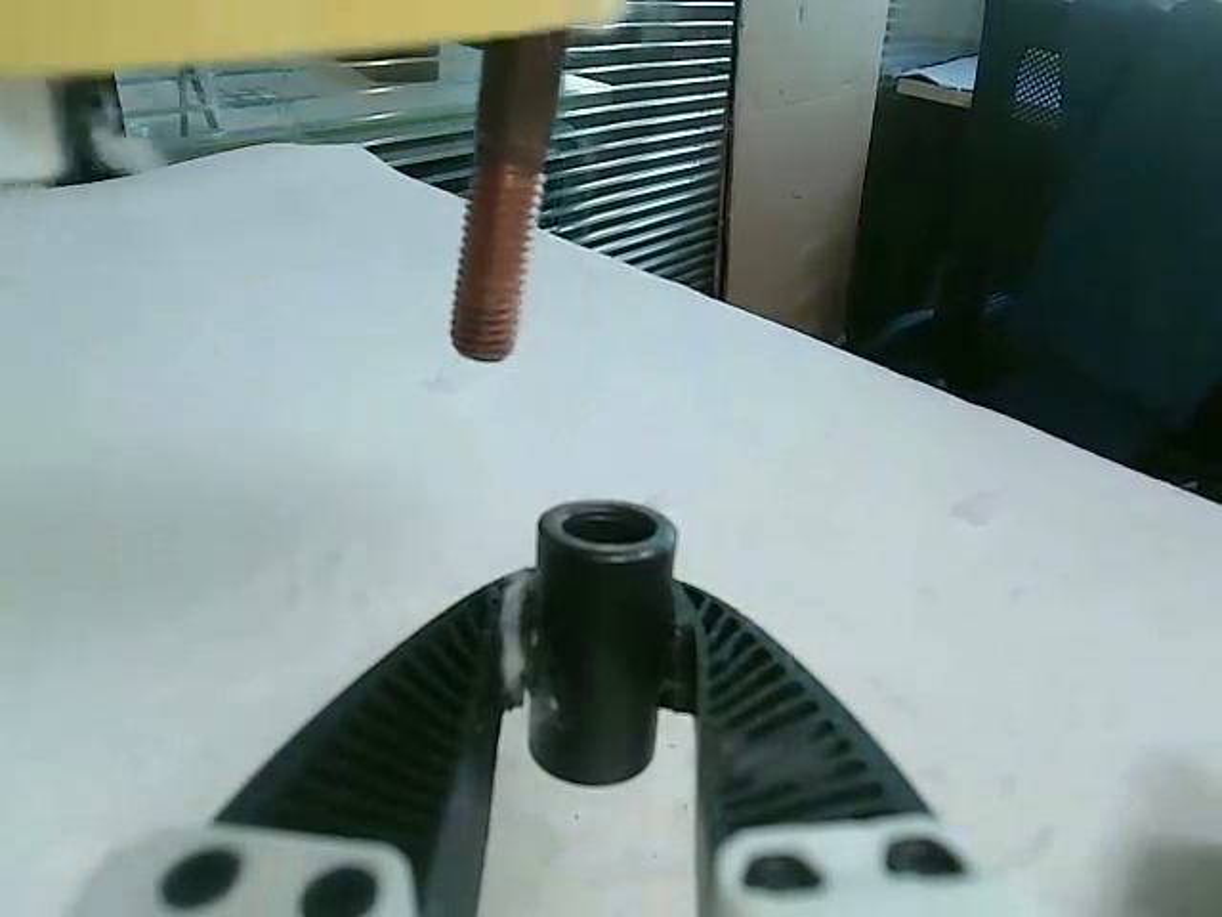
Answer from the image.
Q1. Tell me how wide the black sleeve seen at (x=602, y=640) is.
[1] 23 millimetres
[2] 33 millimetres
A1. [1] 23 millimetres

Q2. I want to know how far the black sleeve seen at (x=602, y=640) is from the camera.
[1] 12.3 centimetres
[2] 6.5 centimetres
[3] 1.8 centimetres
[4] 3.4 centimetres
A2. [1] 12.3 centimetres

